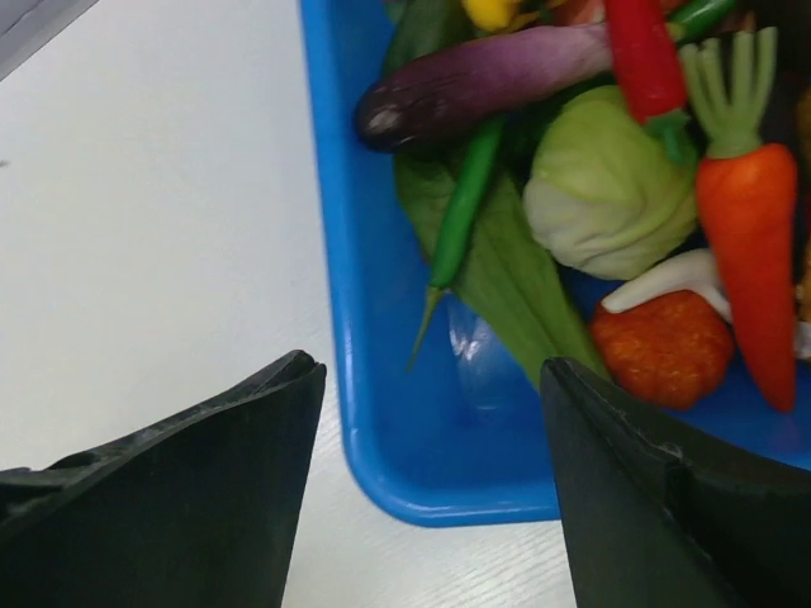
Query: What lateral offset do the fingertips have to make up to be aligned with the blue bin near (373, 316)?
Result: Left 3.0 cm.
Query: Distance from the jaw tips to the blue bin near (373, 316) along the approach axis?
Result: 8.9 cm.
